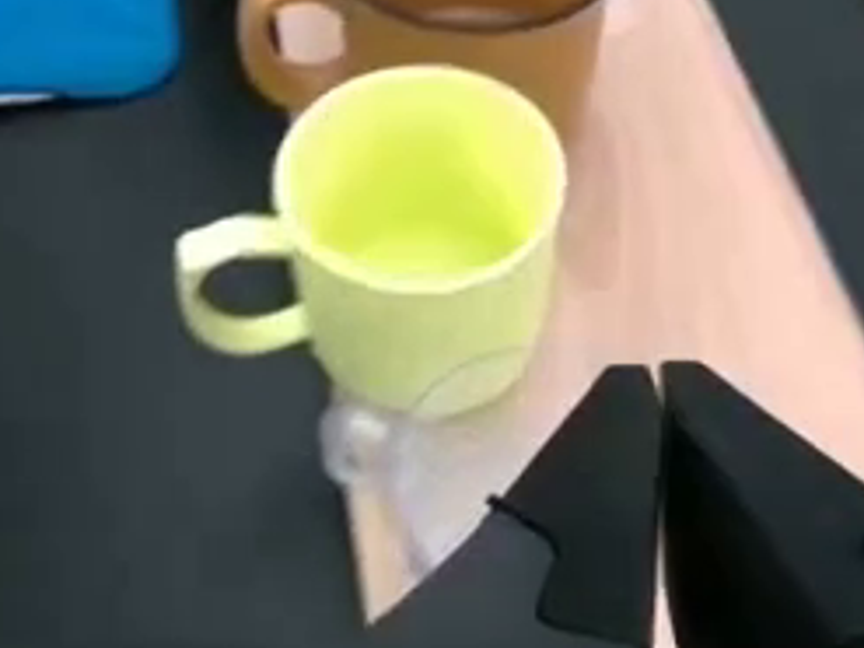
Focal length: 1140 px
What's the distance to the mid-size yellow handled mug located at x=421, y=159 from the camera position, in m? 0.368 meters
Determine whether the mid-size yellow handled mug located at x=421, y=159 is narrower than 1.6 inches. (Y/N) N
